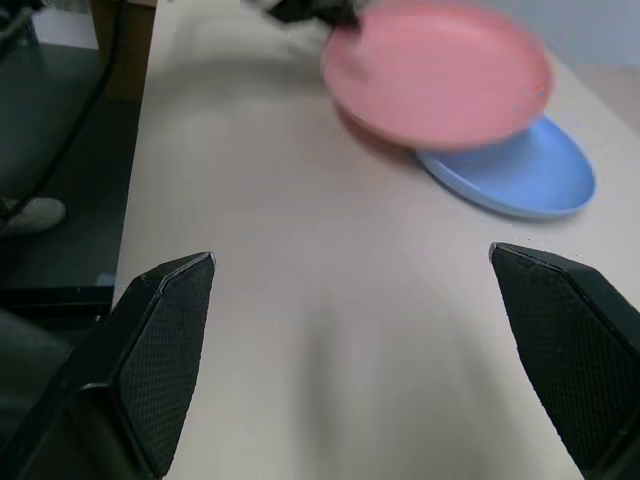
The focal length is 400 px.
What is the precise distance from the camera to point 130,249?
22.4 cm

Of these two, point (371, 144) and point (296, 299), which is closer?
point (296, 299)

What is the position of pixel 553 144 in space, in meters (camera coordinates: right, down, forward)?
(0.228, -0.091, 0.374)

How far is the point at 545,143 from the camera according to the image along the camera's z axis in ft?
1.239

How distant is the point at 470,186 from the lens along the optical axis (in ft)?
0.962

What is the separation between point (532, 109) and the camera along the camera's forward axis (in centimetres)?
30.0

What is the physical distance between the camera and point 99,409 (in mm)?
54

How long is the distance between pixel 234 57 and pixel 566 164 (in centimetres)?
31.9

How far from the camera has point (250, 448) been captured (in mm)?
168

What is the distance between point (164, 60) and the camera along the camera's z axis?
1.123 feet

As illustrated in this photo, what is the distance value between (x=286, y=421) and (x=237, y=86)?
0.272 meters

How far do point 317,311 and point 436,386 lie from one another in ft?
0.236

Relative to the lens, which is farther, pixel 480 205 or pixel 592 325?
pixel 480 205

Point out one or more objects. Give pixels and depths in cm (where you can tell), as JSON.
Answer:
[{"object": "blue plate", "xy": [519, 170]}, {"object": "pink plate", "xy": [434, 73]}, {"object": "bare beige worktop", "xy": [331, 301], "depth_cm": 22.3}]

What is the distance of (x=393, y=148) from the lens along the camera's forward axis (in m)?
0.328

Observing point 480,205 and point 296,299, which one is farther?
point 480,205

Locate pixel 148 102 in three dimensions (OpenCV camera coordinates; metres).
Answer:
(-0.128, -0.107, 0.305)

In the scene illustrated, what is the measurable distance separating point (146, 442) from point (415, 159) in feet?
0.989
